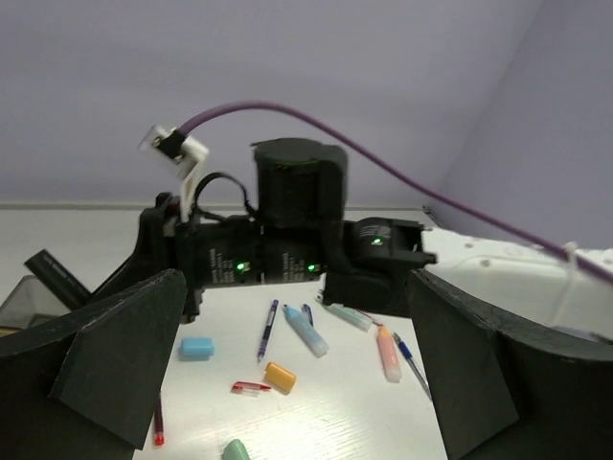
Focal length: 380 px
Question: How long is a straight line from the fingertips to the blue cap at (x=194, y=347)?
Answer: Around 396 mm, I'd say.

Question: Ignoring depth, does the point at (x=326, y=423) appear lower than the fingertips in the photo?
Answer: Yes.

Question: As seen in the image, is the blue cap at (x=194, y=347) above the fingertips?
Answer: No.

